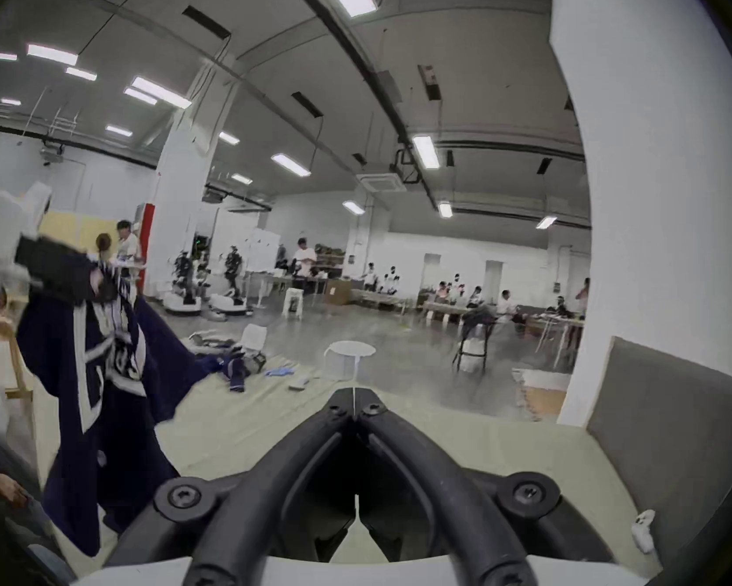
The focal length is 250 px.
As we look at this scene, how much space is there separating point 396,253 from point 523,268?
4468mm

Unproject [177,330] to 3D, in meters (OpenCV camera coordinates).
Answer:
(-2.348, 0.501, 2.518)

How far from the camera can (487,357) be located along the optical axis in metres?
3.658

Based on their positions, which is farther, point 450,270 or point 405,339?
point 450,270

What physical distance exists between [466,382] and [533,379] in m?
1.011

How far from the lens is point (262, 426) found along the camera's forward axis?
2.038 ft

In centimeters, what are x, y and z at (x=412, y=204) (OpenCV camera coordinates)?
(174.9, -323.0, 872.4)

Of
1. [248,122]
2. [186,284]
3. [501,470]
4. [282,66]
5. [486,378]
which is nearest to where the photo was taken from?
[501,470]

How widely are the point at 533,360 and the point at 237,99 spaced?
9.130m

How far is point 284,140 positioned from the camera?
7157 millimetres

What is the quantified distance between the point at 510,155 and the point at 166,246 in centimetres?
934.0

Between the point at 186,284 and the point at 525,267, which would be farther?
the point at 525,267

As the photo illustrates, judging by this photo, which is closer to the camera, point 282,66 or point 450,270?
point 282,66

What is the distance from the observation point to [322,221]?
976.1cm

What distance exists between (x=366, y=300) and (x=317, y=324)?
4215mm

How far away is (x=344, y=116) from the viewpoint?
19.400ft

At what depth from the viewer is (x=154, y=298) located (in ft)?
11.103

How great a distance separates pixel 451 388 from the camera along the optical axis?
234.2 centimetres

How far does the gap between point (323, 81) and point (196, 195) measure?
3.944 meters

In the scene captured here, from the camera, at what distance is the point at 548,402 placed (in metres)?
1.894

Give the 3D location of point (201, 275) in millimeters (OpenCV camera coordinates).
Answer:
(-2755, -263, 3590)

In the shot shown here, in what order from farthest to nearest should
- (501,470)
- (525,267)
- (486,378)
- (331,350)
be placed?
(525,267), (486,378), (331,350), (501,470)

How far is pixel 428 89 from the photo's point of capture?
4.388m
